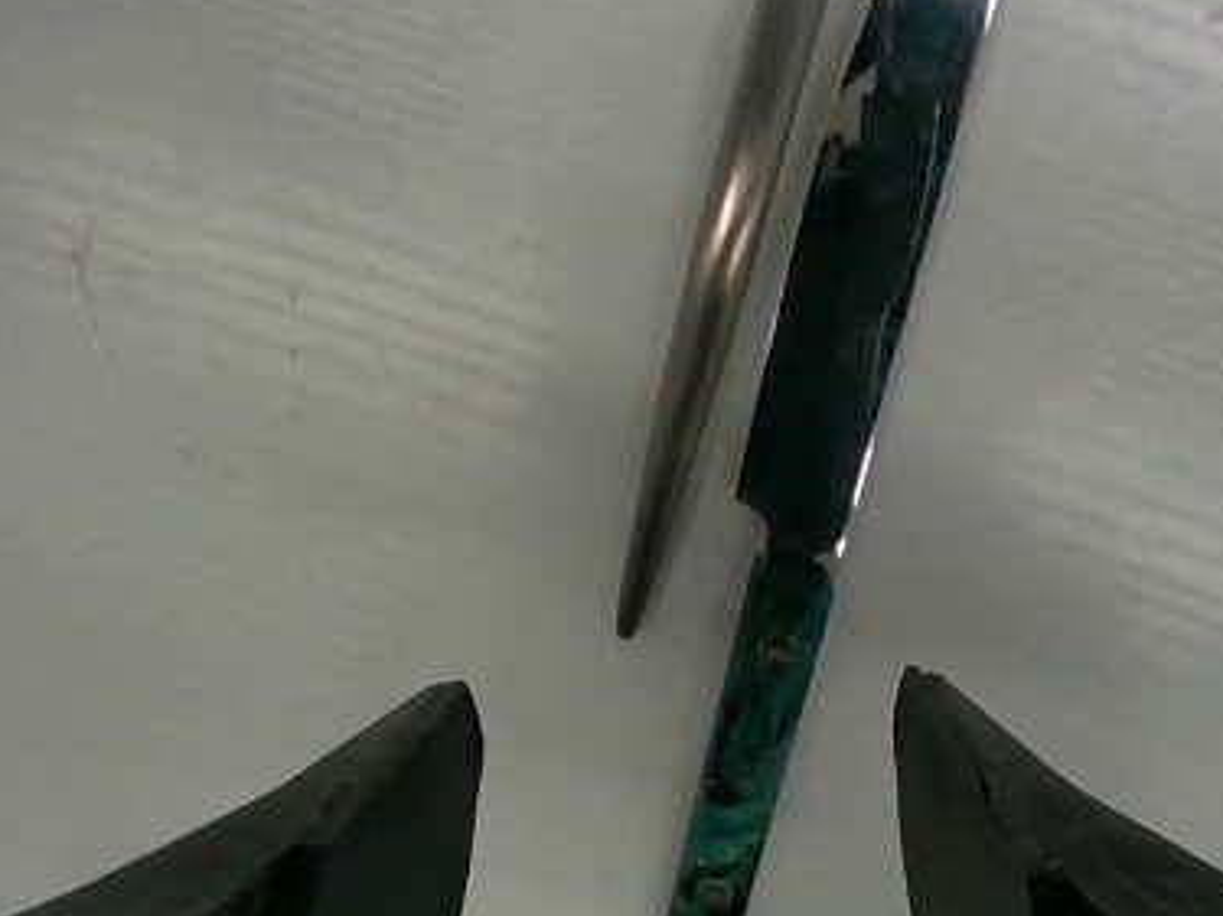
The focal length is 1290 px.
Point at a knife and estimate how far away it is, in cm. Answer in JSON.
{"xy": [888, 148], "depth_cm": 16.8}
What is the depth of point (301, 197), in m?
0.175
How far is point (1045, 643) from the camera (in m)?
0.199
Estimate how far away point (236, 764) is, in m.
0.212
